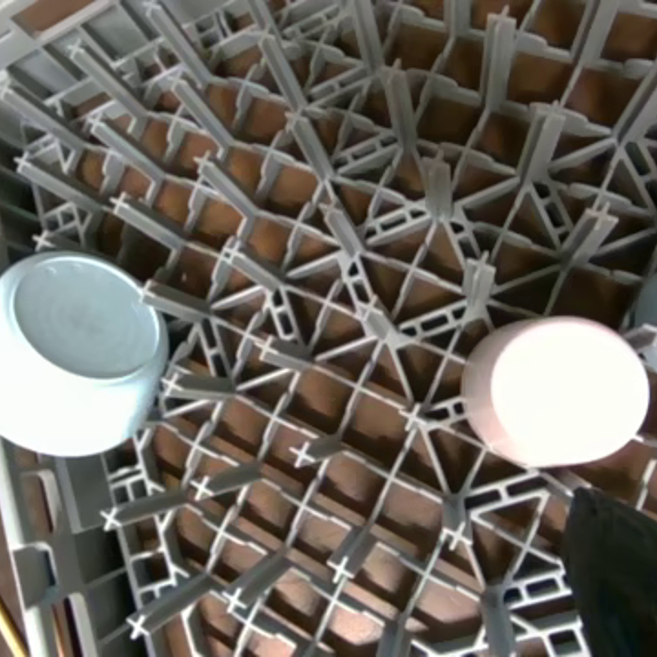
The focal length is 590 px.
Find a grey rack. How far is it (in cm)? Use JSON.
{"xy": [380, 176], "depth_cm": 37.0}
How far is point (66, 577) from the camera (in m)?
0.33
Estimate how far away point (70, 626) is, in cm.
33.4
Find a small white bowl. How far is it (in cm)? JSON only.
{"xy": [59, 345], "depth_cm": 29.4}
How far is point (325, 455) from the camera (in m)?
0.30
